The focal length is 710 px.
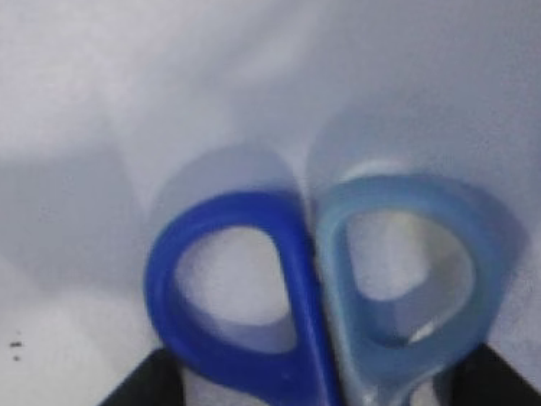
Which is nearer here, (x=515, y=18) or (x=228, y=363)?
(x=515, y=18)

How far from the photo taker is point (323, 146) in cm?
9.9

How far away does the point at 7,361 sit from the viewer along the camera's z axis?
11.8cm

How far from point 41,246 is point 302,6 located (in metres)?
0.05

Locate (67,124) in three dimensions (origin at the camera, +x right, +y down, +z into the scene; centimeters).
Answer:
(-2.8, -1.1, 9.9)

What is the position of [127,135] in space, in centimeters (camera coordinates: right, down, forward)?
(-2.0, -0.9, 10.0)

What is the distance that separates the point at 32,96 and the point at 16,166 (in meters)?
0.01

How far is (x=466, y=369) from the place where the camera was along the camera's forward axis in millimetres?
107

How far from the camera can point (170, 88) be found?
0.10 m

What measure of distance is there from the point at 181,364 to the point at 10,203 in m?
0.04

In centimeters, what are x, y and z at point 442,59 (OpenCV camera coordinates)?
(2.3, -1.9, 9.2)

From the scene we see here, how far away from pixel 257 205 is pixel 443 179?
0.03 metres

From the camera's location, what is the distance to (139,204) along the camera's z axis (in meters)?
0.10

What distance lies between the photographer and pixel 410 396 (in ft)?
0.37

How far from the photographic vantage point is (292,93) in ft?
0.31

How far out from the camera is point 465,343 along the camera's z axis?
107 mm

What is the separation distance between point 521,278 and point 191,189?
2.04 inches

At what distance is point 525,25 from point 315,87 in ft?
0.09

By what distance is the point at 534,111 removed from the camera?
0.312 ft
